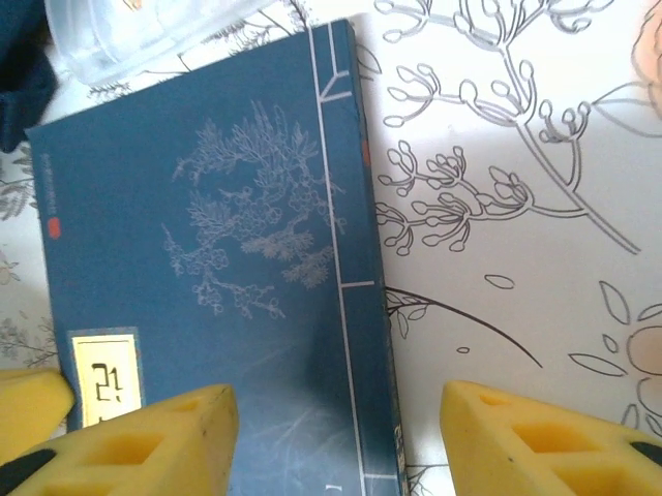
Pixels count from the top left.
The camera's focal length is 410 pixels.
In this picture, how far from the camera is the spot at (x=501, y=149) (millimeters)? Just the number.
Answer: 98
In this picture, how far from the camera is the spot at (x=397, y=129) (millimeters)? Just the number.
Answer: 108
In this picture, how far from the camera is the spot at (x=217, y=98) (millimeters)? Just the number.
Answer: 119
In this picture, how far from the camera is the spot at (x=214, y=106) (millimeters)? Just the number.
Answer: 120
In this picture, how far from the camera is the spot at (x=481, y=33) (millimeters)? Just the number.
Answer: 99
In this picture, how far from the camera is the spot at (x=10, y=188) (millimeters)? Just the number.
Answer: 175
